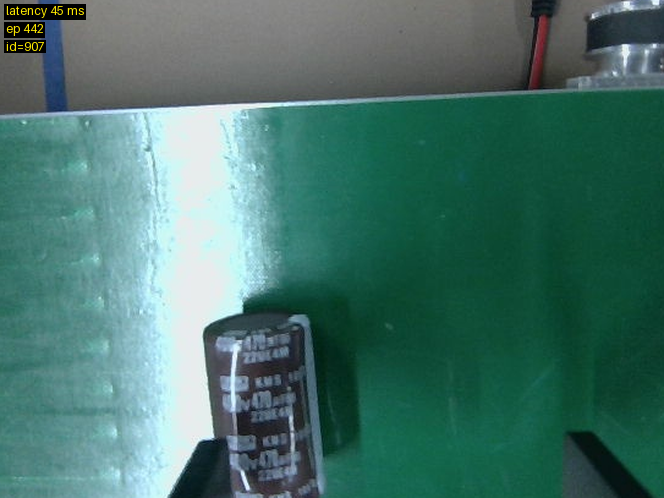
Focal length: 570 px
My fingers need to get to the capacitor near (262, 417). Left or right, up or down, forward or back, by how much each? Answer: 3.6 centimetres left, 1.1 centimetres up, 0.4 centimetres back
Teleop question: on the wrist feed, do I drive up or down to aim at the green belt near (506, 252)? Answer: up
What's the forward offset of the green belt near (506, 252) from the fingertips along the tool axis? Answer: 0.5 centimetres
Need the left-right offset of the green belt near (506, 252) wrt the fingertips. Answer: 3.2 centimetres right
